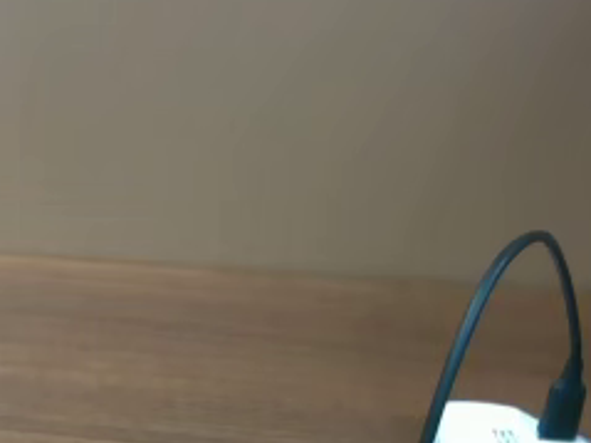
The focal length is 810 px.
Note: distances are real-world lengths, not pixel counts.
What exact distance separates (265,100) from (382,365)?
21.0 centimetres

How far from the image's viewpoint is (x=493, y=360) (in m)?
0.555

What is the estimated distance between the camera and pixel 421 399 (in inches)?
19.51

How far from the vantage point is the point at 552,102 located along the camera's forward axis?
0.625m

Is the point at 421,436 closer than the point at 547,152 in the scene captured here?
Yes

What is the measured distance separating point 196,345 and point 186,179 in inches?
5.85

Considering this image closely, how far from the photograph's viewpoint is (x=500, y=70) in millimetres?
613

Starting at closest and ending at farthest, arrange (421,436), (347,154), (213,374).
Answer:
(421,436) < (213,374) < (347,154)

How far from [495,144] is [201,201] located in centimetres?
22.1

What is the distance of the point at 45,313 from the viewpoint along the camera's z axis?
542mm

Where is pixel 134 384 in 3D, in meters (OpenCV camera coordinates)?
(-0.097, 0.098, 0.470)

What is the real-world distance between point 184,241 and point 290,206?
0.287 feet

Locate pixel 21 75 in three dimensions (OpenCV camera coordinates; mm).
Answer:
(-203, -109, 579)

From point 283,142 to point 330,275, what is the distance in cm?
11.7

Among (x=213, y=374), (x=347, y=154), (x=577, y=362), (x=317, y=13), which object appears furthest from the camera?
(x=347, y=154)

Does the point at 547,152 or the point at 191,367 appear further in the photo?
the point at 547,152

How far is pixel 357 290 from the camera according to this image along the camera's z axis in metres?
0.632

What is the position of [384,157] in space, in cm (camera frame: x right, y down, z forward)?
(6.3, -4.7, 62.8)

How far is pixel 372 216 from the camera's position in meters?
0.644

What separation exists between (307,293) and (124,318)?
0.147 metres

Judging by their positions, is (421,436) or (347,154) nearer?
(421,436)

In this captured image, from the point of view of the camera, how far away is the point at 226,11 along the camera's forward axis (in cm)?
57.8

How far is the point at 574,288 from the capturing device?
68.1 centimetres
